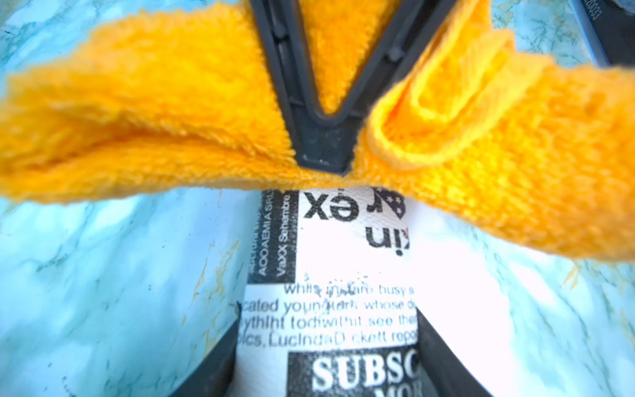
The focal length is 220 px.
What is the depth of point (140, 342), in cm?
10.7
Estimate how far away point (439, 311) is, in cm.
10.8
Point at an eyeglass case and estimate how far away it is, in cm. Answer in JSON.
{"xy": [344, 275], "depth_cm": 6.8}
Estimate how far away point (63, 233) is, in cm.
13.0
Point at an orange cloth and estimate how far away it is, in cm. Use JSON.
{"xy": [172, 120], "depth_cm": 5.4}
